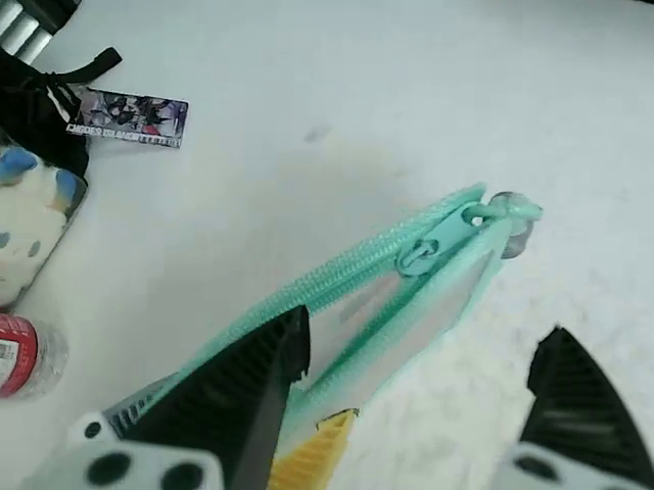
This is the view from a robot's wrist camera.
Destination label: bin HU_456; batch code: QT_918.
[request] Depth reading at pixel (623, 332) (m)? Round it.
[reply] Roughly 0.29 m from the viewpoint.
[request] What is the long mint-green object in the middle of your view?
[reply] A zippered pouch
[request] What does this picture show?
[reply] A mint-green zippered pouch lies on a white surface near your black gripper fingers, with a few other items along the left edge.
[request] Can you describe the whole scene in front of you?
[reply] You are looking down at a pale surface with a mint-green zippered pouch in the middle and your black gripper fingers at the bottom. Along the left side are a white plush-like item with blue patches, a printed tag, a black strap and a clear container with a red part. A yellow piece is visible near the lower end of the pouch.
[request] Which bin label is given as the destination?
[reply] The destination is bin HU_456.
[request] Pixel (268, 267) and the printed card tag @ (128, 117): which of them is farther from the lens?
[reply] It would be the printed card tag @ (128, 117).
